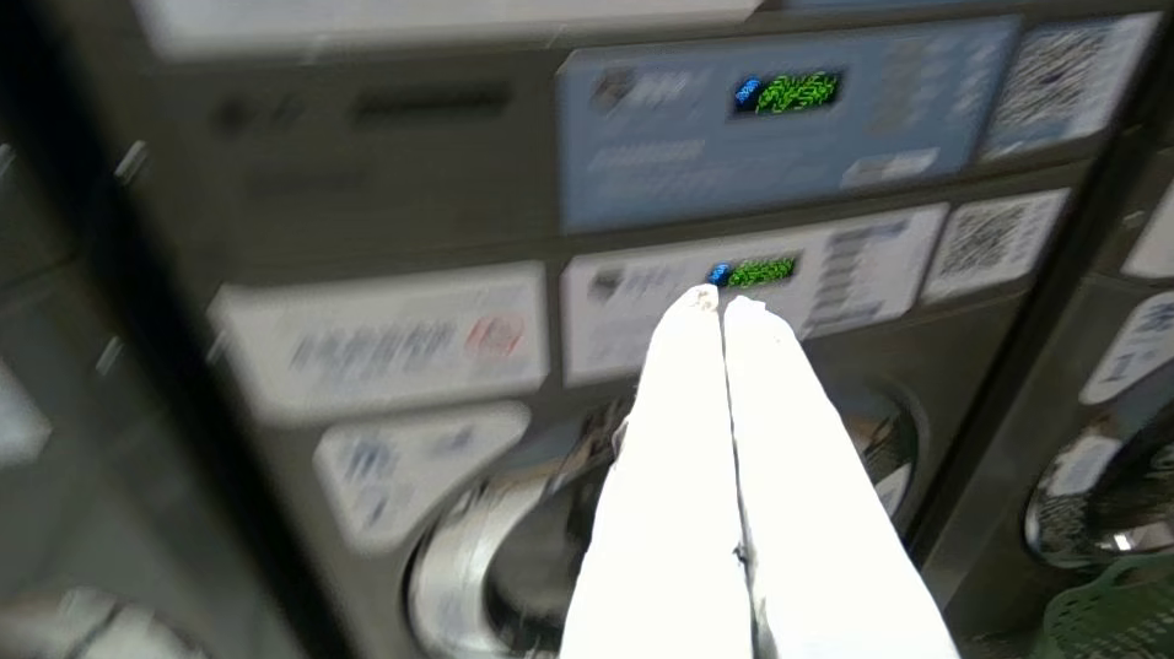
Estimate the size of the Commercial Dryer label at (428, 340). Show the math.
Real size ≈ 19.9 cm
Edges: (230, 358), (545, 331)
Apparent size = √((545 − 230)² + (358 − 331)²) = 316 px
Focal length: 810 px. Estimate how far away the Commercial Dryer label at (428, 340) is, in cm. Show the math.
Depth = focal length × real size ÷ apparent size = 810 × 19.9 ÷ 316 = 51.0 cm
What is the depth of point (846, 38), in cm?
45.1
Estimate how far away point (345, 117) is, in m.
0.404
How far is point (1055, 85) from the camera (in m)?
0.535
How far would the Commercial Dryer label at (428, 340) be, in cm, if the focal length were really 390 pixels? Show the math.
Depth = focal length × real size ÷ apparent size = 390 × 19.9 ÷ 316 = 24.6 cm
